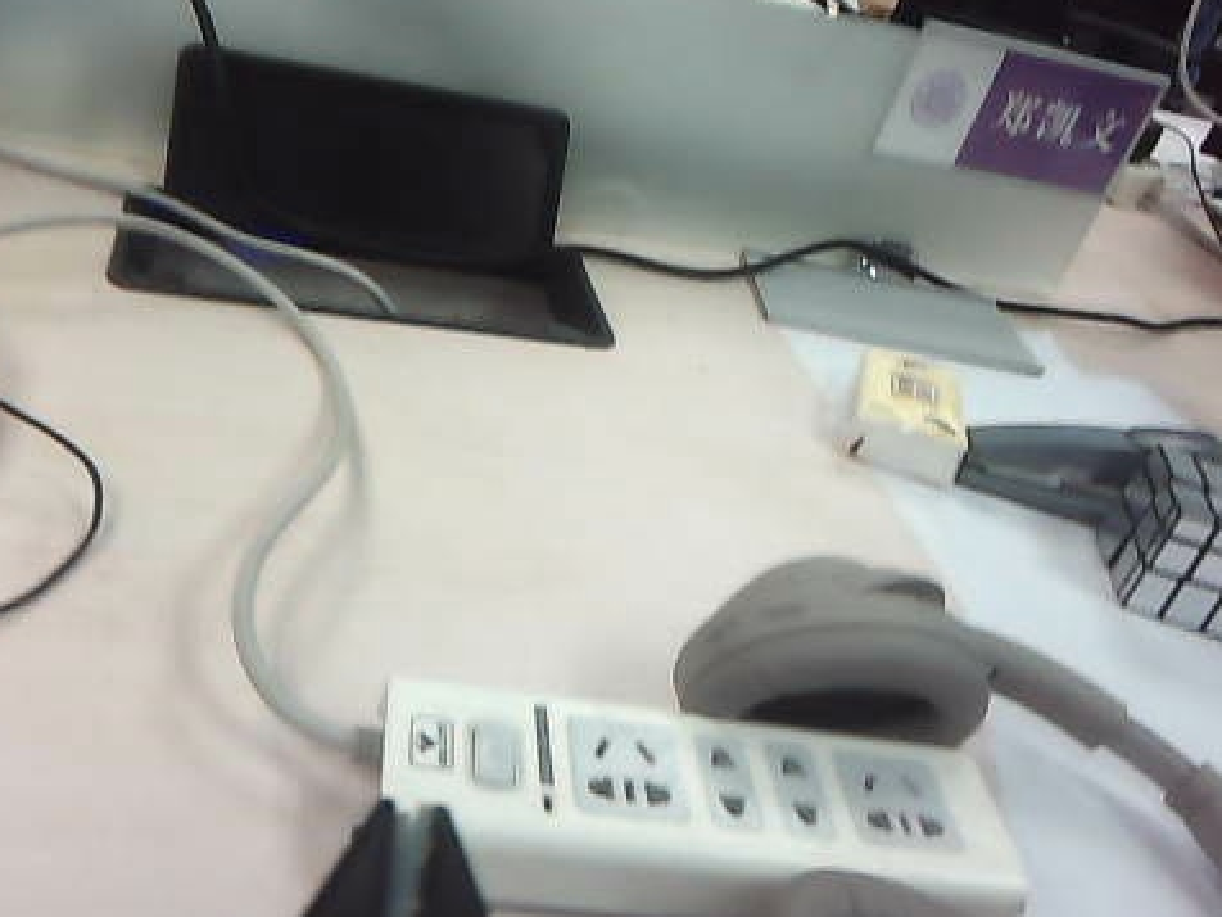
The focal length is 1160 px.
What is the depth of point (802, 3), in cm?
69.4
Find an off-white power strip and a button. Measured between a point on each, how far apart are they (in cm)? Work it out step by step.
Off-white power strip: pixel (596, 810), depth ~ 32.8 cm
Button: pixel (494, 741), depth ~ 34.0 cm
Offset in the image plane ~ 3.3 cm
Depth offset = 34.0 - 32.8 = 1.2 cm
Distance = sqrt(offset in the image plane**2 + depth offset**2) = sqrt(3.3**2 + 1.2**2) = 3.5 cm
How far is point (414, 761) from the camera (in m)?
0.33
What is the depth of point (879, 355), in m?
0.63
